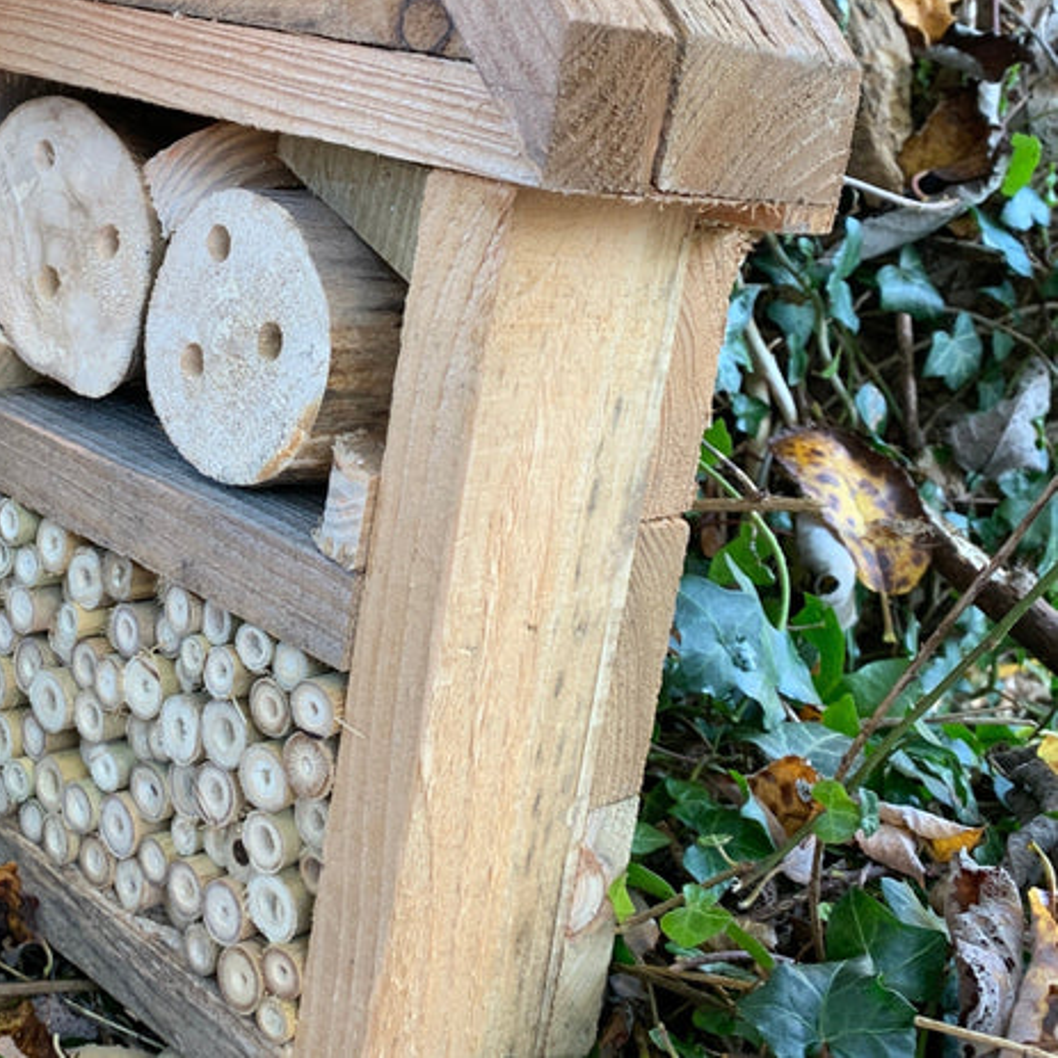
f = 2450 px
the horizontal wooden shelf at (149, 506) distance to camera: 65.5 cm
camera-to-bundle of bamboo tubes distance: 67.7 cm
